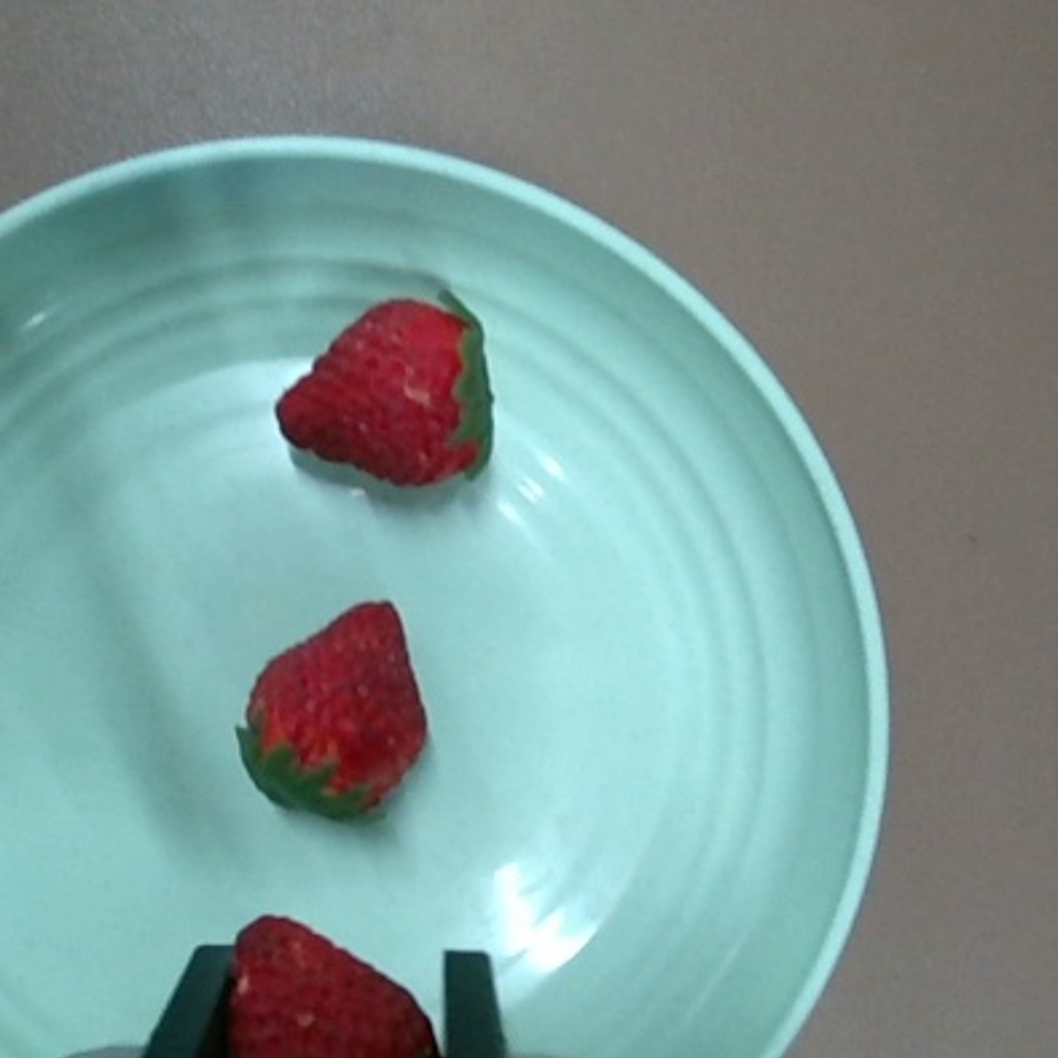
Quick check: the small red strawberry located at (334, 731) wider than 2 centimetres? Write 1 for yes and 0 for no.
1

How much is the distance from the small red strawberry located at (334, 731) to the pale mint-green plate located at (36, 538)?
6.7 centimetres

Work out how far the pale mint-green plate is from the camera's viewpoint.
18.9 centimetres

